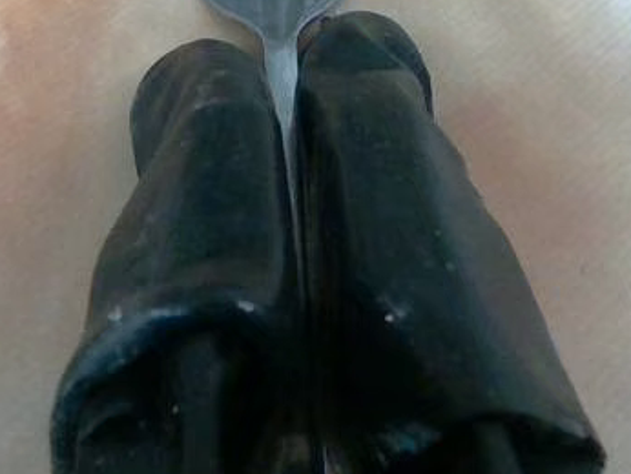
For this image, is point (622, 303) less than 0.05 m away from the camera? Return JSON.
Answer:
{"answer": false}
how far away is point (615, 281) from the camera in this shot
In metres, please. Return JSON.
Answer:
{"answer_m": 0.093}
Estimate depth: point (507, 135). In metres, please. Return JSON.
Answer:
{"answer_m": 0.101}
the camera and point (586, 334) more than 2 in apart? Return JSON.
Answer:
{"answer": true}
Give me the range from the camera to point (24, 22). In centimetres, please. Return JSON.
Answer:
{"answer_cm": 10.6}
